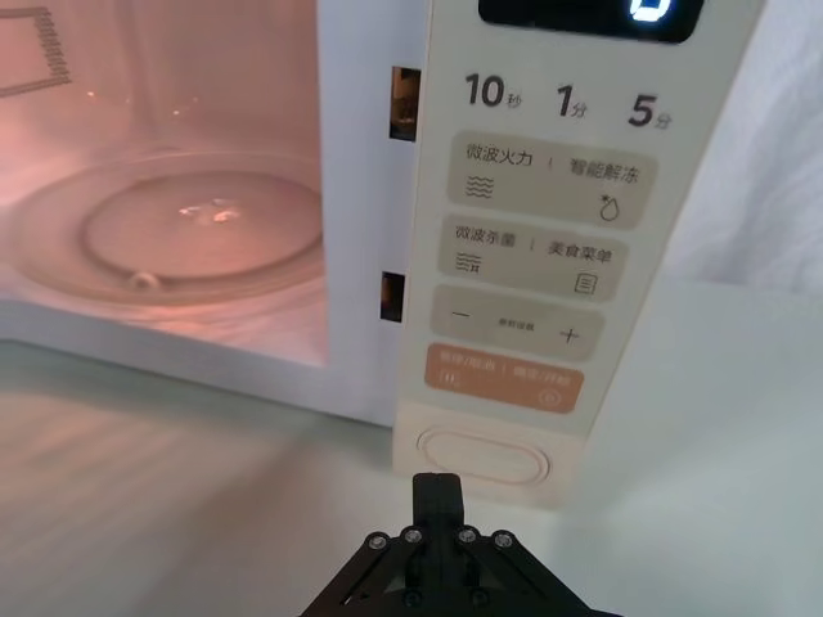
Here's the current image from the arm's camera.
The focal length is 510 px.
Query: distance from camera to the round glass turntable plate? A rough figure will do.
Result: 0.35 m
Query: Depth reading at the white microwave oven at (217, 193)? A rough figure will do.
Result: 0.40 m
